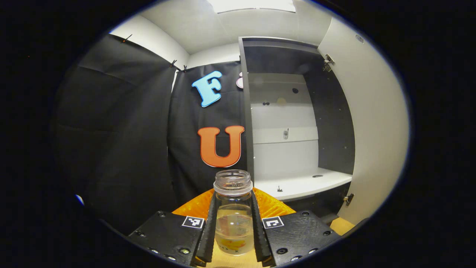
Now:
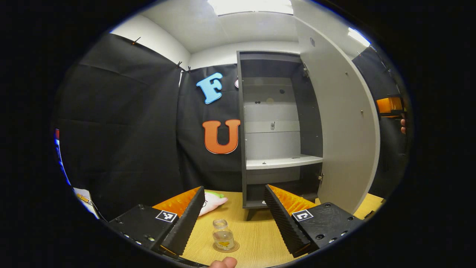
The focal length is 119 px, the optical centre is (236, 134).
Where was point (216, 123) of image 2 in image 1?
[214, 130]
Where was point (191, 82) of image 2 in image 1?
[186, 82]
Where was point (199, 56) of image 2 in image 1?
[197, 56]
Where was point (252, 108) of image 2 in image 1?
[259, 111]
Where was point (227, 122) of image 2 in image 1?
[227, 129]
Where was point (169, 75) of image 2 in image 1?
[161, 74]
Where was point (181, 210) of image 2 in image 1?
on the gripper
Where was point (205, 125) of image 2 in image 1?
[201, 132]
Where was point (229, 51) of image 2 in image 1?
[230, 50]
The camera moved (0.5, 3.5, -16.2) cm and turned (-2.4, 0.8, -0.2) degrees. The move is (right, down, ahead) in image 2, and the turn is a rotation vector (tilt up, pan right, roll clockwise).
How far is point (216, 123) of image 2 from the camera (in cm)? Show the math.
Same point in image 1: (214, 130)
Lens distortion: small
Without the rotation = (214, 130) rotated by (2.4, -0.8, 0.2) degrees = (212, 125)
Disparity in x = 212 − 216 = -4 px, too small to triangulate
Depth by eye ≈ 90.8 cm
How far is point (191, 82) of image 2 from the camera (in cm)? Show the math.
Same point in image 1: (186, 82)
Lens distortion: too large to triangulate
Depth by eye ≈ 100.1 cm
